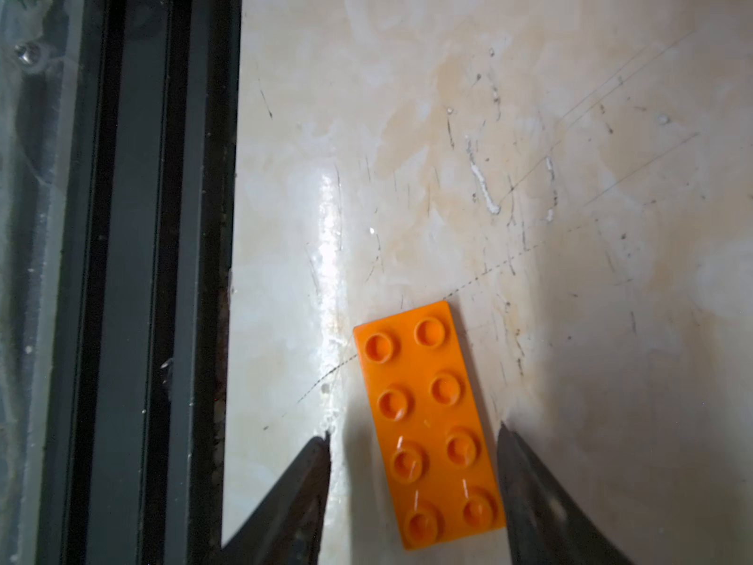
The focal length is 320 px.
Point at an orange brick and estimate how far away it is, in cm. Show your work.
Pixel: (429, 426)
Edge pixels: (377, 438), (477, 413)
Size in pixels = √((477 - 377)² + (438 - 413)²) = 103 px
Real size ≈ 3.1 cm
Distance from the camera = focal length · real size / size in pixels = 320 · 3.1 / 103 = 9.6 cm
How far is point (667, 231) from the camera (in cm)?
10.4
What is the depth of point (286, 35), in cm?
12.5
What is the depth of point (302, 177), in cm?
11.8
